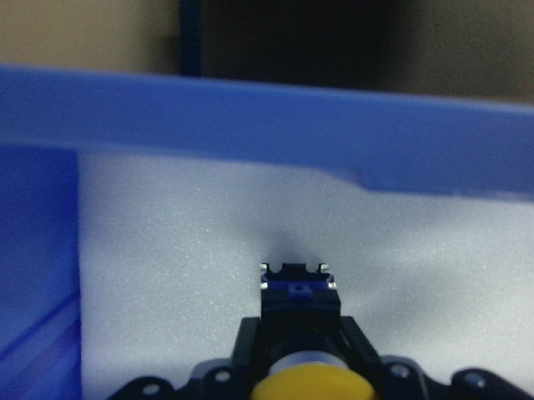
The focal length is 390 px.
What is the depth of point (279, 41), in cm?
18.9
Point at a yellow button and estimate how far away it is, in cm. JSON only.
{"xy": [312, 385], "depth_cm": 10.4}
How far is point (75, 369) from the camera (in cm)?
17.6
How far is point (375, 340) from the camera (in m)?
0.18
